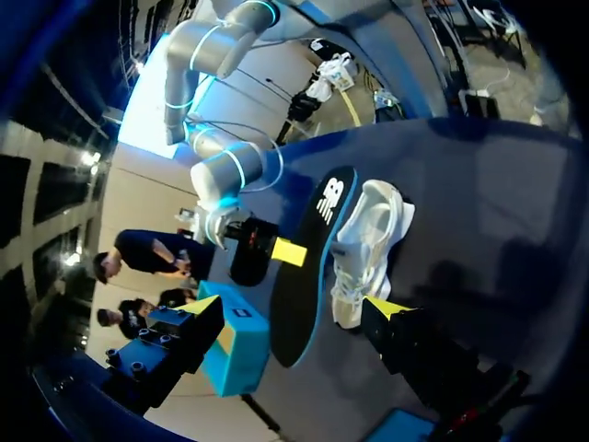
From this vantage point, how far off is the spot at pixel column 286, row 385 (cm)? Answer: ~42.7 cm
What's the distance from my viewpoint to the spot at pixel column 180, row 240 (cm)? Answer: ~142.3 cm
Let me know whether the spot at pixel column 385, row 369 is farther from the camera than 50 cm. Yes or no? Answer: No
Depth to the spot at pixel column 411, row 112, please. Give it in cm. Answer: ~64.2 cm
